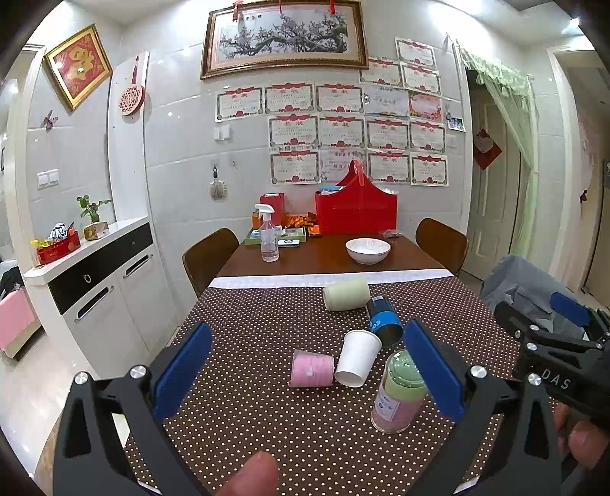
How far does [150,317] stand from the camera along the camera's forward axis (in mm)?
1225

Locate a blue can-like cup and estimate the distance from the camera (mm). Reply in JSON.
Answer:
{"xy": [383, 321], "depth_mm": 441}

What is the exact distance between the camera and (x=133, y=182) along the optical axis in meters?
1.20

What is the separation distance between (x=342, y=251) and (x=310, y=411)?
2.358 ft

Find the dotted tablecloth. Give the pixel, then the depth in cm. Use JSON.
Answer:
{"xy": [267, 420], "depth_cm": 30.7}

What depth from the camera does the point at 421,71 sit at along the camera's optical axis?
3.250 ft

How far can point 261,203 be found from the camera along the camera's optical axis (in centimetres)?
118.1

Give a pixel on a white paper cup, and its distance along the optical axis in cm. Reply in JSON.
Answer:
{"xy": [358, 363], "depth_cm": 35.9}

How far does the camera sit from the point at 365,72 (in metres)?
1.02

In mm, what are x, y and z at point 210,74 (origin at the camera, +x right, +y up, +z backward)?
(-558, 1045, -976)

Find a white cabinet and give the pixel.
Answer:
(95, 290)

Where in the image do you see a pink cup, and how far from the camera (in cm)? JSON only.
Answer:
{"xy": [312, 369], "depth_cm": 35.3}

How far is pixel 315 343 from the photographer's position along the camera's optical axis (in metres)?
0.48

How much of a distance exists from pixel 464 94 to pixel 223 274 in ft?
5.86

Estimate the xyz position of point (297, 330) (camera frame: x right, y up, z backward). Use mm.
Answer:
(-22, -174, -525)

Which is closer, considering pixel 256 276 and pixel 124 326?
pixel 256 276

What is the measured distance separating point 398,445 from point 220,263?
0.95 meters

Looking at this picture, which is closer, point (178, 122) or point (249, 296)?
point (249, 296)

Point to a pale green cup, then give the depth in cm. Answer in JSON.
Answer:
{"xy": [346, 294], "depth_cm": 55.5}

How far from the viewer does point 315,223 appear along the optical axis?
1.25m

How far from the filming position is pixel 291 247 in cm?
103.1

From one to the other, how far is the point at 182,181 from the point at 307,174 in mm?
764

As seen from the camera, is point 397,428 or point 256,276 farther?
point 256,276
